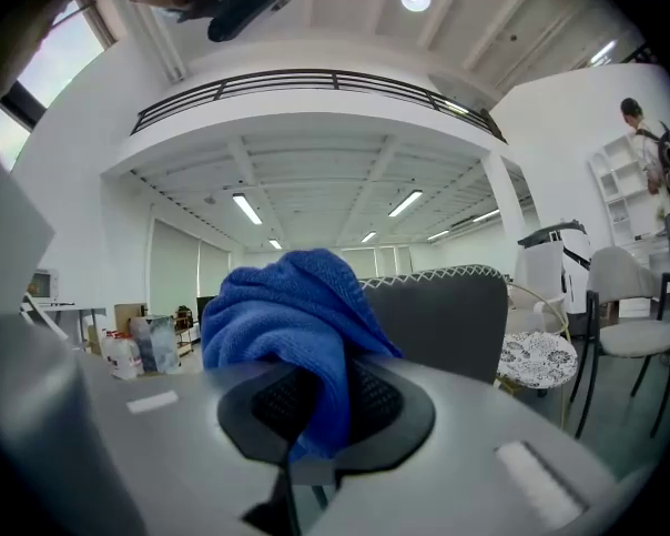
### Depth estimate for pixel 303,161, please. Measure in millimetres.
2157 millimetres

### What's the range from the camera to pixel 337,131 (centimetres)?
167.6 centimetres

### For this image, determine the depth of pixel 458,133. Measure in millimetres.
1447 millimetres

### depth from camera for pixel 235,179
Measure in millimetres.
2285 millimetres

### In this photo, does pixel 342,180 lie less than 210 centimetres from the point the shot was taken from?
No

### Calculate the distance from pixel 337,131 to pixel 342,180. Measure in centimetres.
101.9 centimetres

